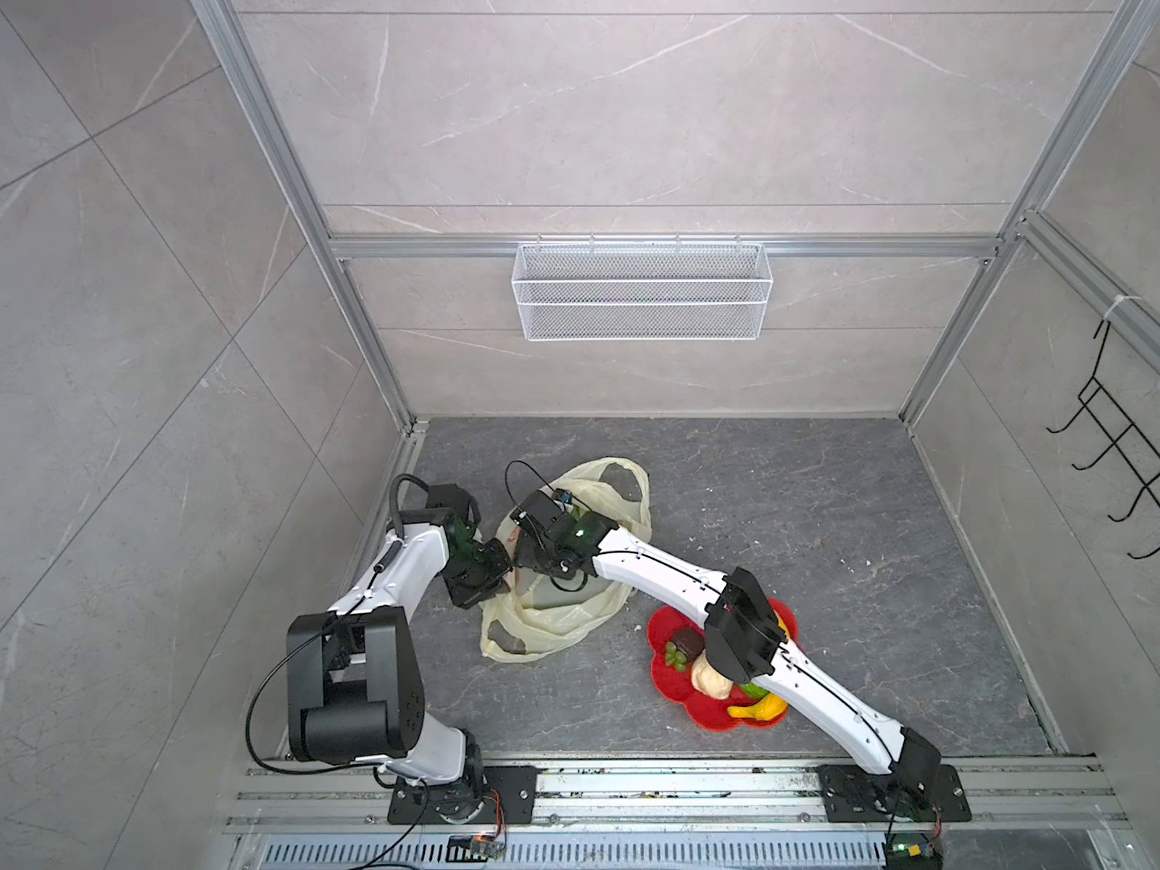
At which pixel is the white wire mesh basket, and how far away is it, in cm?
(557, 299), 95.2 cm
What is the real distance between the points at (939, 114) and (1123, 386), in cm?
47.6
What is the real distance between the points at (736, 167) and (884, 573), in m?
0.754
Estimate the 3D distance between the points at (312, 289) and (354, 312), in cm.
10.1
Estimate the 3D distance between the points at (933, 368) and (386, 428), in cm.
121.7
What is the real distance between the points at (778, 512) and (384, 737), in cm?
81.0
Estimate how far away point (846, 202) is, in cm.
88.8
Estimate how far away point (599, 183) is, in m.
0.859
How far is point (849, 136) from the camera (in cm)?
81.6
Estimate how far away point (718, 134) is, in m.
0.806
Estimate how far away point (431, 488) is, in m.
0.750
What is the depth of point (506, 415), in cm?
124.7
